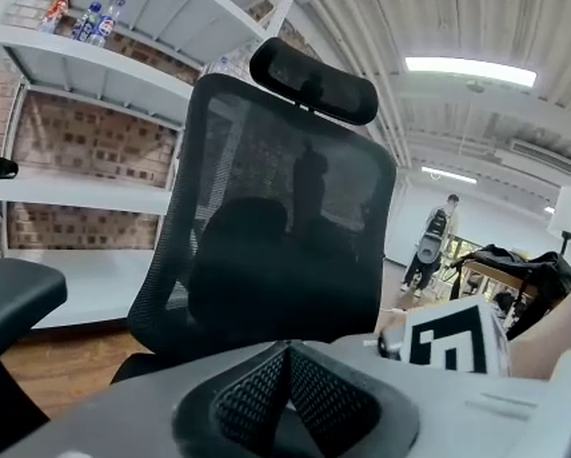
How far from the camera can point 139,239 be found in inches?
45.41

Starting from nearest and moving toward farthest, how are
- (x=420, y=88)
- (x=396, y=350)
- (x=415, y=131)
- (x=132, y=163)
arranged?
(x=396, y=350)
(x=132, y=163)
(x=420, y=88)
(x=415, y=131)

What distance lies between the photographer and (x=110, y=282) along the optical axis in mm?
725

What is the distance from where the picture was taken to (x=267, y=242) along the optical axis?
0.342 m

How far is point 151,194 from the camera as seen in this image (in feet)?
2.250

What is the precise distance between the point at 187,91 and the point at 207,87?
0.349m

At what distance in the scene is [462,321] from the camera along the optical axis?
0.094 metres

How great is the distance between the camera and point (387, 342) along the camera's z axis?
0.453 ft

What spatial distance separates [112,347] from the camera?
585 mm

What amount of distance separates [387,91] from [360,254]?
2.888 m

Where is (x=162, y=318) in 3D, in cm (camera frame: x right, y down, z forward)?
(-19.0, 13.5, 26.3)

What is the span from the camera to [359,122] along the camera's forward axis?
20.70 inches

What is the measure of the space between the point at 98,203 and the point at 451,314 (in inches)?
31.78

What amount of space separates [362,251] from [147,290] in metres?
0.400

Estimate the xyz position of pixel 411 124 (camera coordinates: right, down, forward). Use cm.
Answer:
(242.7, -205.8, 336.7)

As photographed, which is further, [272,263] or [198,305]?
[272,263]

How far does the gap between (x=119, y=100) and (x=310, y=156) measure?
3.611ft

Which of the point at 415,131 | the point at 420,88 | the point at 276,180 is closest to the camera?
the point at 276,180

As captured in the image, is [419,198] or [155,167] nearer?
[155,167]

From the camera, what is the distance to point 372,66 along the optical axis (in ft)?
6.537

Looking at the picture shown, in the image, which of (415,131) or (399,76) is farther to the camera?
(415,131)

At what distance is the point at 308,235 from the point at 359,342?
0.746ft

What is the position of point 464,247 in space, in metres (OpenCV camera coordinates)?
(4.360, 0.372, 3.956)
